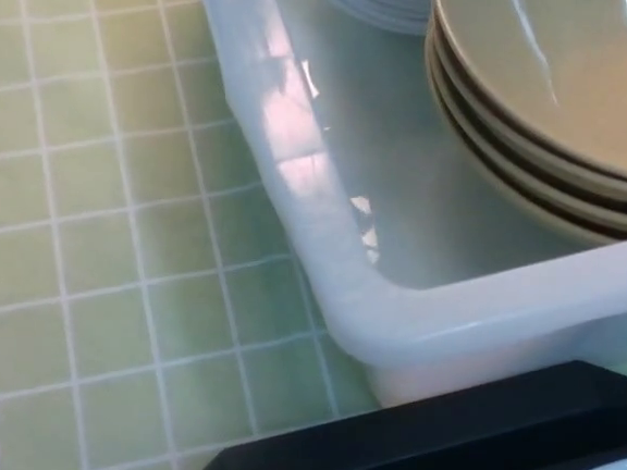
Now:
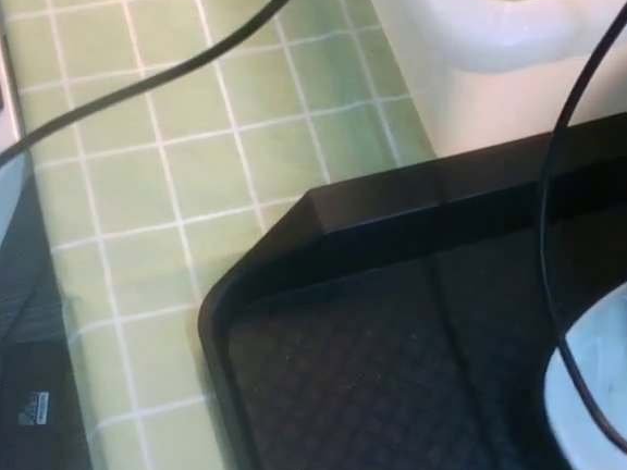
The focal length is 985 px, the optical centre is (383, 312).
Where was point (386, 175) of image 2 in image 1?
[315, 432]
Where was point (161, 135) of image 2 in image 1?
[77, 372]
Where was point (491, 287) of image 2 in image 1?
out of view
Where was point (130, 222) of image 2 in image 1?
out of view
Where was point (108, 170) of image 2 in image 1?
[15, 414]
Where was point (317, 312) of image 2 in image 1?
out of view
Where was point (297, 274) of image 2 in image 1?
out of view
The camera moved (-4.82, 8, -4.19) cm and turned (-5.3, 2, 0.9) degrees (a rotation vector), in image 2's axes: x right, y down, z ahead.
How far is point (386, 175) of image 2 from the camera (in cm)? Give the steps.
Match in image 1: (315, 432)
Lens distortion: small
Corrected for the turn = (315, 432) rotated by (5.3, -2, -0.9) degrees = (282, 342)
Parallax in y = 342 - 175 = 167 px
Pixels from centre = 342 - 312 = 30 px
Depth = (focal length * move down - pixels from centre * move ahead) / parallax = (985 * 8 - 30 * (-4.19)) / 167 = (7880 - (-125.7)) / 167 = 8005.7 / 167 = 47.9 cm
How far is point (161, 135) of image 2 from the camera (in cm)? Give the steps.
Match in image 1: (77, 372)
Lens distortion: small
Corrected for the turn = (77, 372) rotated by (5.3, -2, -0.9) degrees = (40, 286)
Parallax in y = 286 - 135 = 151 px
Pixels from centre = 286 - 312 = -26 px
Depth = (focal length * move down - pixels from centre * move ahead) / parallax = (985 * 8 - (-26) * (-4.19)) / 151 = (7880 - 108.94) / 151 = 7771.06 / 151 = 51.5 cm
